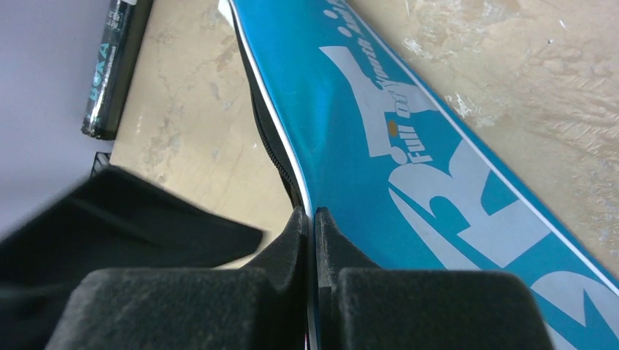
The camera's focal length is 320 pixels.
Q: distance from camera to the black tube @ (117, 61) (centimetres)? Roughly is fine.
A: 60 centimetres
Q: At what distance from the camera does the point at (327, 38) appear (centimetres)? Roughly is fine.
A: 22 centimetres
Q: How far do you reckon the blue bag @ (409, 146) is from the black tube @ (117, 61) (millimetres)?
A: 615 millimetres
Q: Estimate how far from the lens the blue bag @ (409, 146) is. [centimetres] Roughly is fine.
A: 22 centimetres
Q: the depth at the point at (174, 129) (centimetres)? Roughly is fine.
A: 52 centimetres
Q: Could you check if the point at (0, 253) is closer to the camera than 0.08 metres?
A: no
